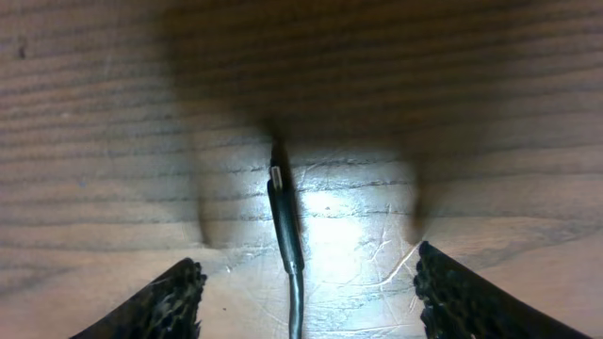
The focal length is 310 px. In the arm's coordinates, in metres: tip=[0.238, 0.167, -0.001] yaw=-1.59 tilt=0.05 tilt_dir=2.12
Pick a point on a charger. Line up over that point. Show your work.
Charger: at (285, 226)
Spot straight below the gripper: (299, 261)
Error right in the picture ≈ -0.004 m
Error up in the picture ≈ 0.015 m
Picture right, in the arm's axes = (cos(yaw), sin(yaw)) = (cos(-1.59), sin(-1.59)) = (-0.019, -1.000)
Picture up, in the arm's axes = (-sin(yaw), cos(yaw)) = (1.000, -0.019)
Move = error right · picture right + error up · picture up = -0.004 · (-0.019, -1.000) + 0.015 · (1.000, -0.019) = (0.015, 0.004) m
Target = tip + move = (0.238, 0.167) + (0.015, 0.004) = (0.253, 0.171) m
Length of the move = √(0.015² + 0.004²) = 0.016 m
Already lined up (within 0.02 m)? 0.016 < 0.02, so yes
